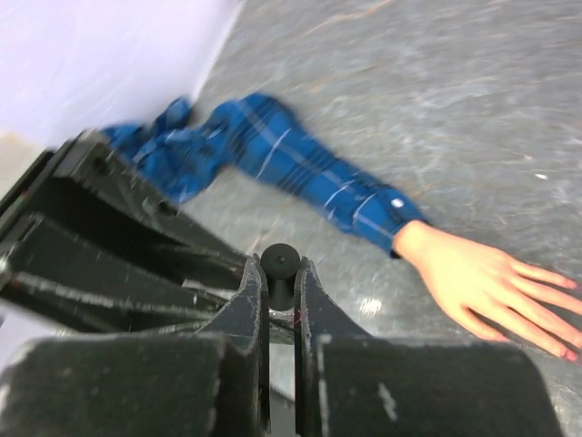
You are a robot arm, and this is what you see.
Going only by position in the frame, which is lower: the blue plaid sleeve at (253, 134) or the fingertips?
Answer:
the fingertips
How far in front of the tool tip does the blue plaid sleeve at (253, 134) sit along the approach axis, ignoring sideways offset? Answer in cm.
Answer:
approx. 36.1 cm
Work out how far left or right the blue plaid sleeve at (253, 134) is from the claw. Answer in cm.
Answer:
4.9 cm left
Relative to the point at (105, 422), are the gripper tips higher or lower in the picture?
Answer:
higher
